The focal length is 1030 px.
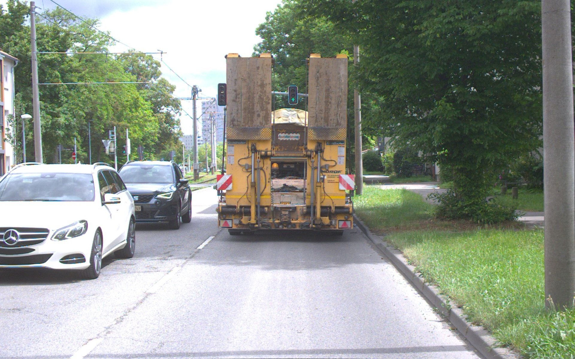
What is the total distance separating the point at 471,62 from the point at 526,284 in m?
10.5

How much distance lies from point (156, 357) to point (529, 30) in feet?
42.9

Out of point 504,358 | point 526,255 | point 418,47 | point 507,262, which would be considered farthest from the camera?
point 418,47

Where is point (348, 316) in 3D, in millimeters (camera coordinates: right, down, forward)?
(639, 1419, 10396)

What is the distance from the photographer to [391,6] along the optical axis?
2131 centimetres

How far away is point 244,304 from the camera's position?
11.2 metres

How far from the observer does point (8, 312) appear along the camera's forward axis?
34.6ft

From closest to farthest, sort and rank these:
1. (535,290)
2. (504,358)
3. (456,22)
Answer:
(504,358) < (535,290) < (456,22)

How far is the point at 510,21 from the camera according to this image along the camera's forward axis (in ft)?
56.3

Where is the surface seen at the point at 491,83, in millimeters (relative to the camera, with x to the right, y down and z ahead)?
(4130, -1835, 20597)

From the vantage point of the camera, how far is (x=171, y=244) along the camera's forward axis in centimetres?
1908

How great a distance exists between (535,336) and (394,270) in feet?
23.4

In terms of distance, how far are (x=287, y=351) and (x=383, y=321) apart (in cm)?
179

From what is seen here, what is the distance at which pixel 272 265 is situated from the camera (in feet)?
50.3

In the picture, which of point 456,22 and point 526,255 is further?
point 456,22

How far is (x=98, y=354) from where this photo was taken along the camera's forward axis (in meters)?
8.18

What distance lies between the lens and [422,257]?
14.0 m

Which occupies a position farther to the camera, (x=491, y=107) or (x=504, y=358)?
(x=491, y=107)

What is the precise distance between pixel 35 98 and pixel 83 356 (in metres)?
56.7

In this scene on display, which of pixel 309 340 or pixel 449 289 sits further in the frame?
pixel 449 289

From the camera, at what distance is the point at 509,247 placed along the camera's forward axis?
14.3 m

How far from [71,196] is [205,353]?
817cm

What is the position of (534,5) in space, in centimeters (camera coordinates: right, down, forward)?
(399, -271, 1644)
